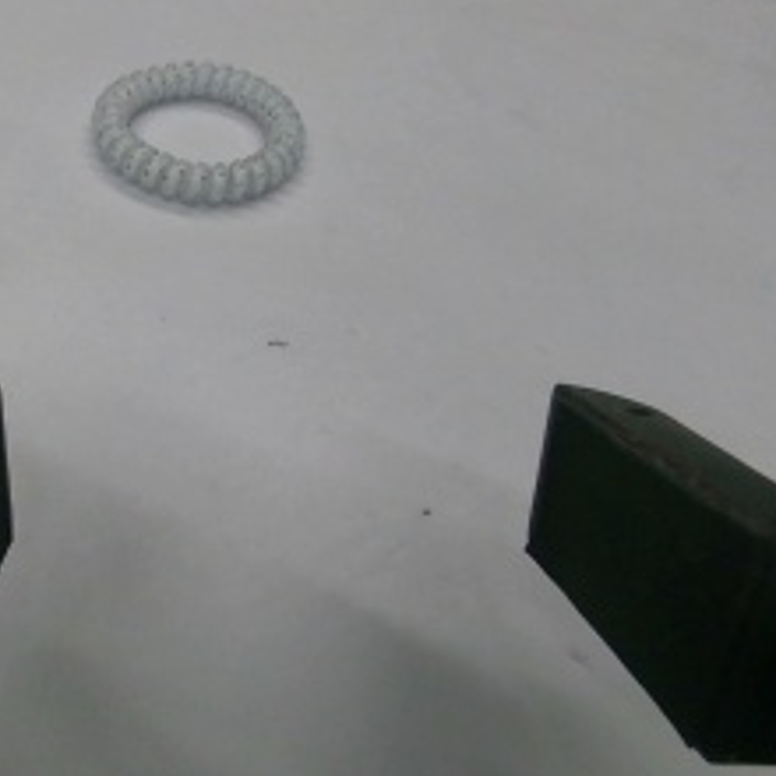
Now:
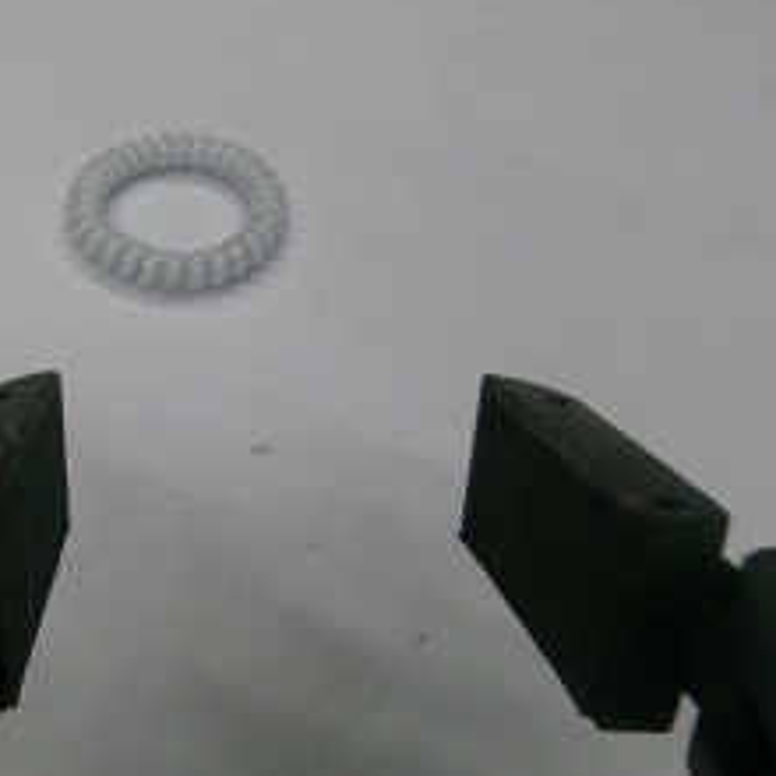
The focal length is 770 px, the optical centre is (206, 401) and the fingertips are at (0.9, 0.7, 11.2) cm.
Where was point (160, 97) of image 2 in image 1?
[184, 32]
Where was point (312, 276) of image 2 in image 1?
[327, 201]
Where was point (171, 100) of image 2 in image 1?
[194, 36]
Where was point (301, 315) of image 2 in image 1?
[317, 234]
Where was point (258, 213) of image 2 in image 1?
[278, 136]
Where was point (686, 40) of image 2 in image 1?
[681, 25]
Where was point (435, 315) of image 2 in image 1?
[444, 241]
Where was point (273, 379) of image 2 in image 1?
[289, 284]
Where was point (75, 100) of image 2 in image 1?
[101, 29]
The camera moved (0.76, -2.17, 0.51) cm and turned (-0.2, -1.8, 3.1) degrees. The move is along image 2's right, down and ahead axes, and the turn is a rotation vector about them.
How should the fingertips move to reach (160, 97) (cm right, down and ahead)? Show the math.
In image 1: (184, 32)
Lens distortion: small
With the camera's turn undone = (184, 32) rotated by (0.2, 1.8, -3.1) degrees = (188, 30)
Parallax in y = 30 − 97 = -67 px
Pixels from centre = 30 − 401 = -371 px
Depth = (focal length × move down − pixels from centre × move ahead) ÷ parallax = (770 × (-2.17) − (-371) × 0.51) ÷ (-67) = (-1670.9 − (-189.21)) ÷ (-67) = -1481.69 ÷ (-67) = 22.1 cm
Right of the camera = (x − centre x) × depth ÷ focal length = (160 − 206) × 22.1 ÷ 770 = -1.3 cm
Down from the camera = (y − centre y) × depth ÷ focal length = (97 − 401) × 22.1 ÷ 770 = -8.7 cm
Offset = (right, down, depth) − fingertips = (-1.3, -8.7, 22.1) − (0.9, 0.7, 11.2) = (-2.2, -9.4, 10.9) cm
Between the fingers? no
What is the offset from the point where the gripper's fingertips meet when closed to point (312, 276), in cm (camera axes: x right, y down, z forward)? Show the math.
In image 1: (327, 201)
Lens distortion: small
With the camera's turn undone = (327, 201) rotated by (0.2, 1.8, -3.1) degrees = (341, 190)
Parallax in y = 190 − 276 = -86 px
Pixels from centre = 190 − 401 = -211 px
Depth = (focal length × move down − pixels from centre × move ahead) ÷ parallax = (770 × (-2.17) − (-211) × 0.51) ÷ (-86) = (-1670.9 − (-107.61)) ÷ (-86) = -1563.29 ÷ (-86) = 18.2 cm
Right of the camera = (x − centre x) × depth ÷ focal length = (312 − 206) × 18.2 ÷ 770 = 2.5 cm
Down from the camera = (y − centre y) × depth ÷ focal length = (276 − 401) × 18.2 ÷ 770 = -3.0 cm
Offset = (right, down, depth) − fingertips = (2.5, -3.0, 18.2) − (0.9, 0.7, 11.2) = (1.6, -3.7, 7.0) cm
Between the fingers? no
